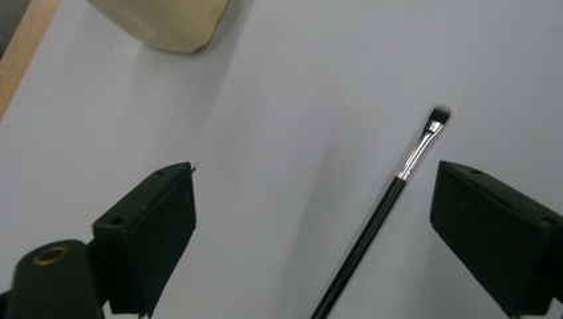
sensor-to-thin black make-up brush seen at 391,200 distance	16.9 centimeters.
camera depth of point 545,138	15.6 centimeters.
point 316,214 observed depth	18.2 centimeters.
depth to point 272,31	22.3 centimeters.
